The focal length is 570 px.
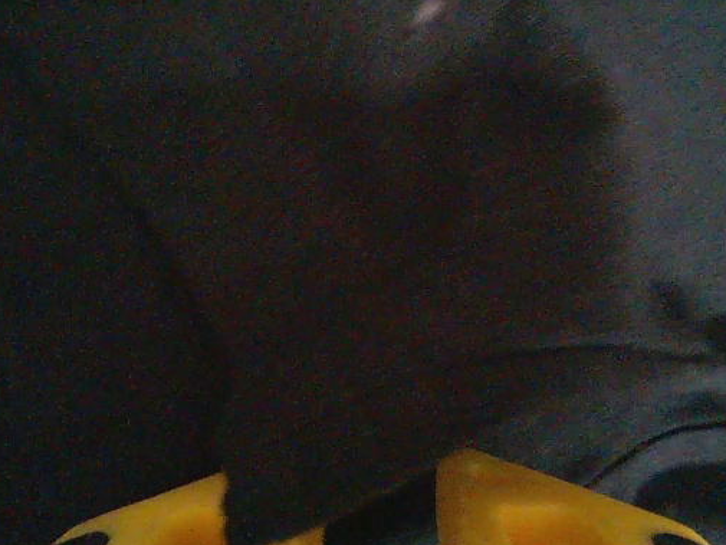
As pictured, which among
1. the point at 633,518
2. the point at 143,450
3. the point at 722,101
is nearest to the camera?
the point at 633,518

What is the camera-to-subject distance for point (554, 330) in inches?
4.28

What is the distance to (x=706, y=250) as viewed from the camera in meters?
0.116

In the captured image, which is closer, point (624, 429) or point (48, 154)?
point (48, 154)

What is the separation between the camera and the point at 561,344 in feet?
0.363

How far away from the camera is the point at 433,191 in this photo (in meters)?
0.099

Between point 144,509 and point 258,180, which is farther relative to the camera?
point 258,180

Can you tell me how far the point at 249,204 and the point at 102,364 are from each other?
3.3 cm

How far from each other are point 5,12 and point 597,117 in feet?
0.316

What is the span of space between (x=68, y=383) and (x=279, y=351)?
0.106ft

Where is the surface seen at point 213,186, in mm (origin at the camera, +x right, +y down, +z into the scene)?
(-23, -13, 89)

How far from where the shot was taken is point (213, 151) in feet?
0.288

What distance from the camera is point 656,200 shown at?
0.111 meters

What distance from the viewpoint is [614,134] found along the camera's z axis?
106 mm

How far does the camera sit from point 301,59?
0.089 metres

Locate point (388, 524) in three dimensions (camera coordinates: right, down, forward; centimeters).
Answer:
(0.5, 4.8, 10.9)

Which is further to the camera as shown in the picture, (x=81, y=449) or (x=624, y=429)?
(x=624, y=429)

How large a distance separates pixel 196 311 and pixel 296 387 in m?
0.021

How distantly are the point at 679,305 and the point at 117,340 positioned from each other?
0.106 m

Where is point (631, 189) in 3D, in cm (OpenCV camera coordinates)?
(5.2, -1.6, 10.9)

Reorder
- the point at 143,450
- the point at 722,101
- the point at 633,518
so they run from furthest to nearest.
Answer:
1. the point at 722,101
2. the point at 143,450
3. the point at 633,518

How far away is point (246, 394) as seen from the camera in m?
0.095

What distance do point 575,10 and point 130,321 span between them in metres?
0.092
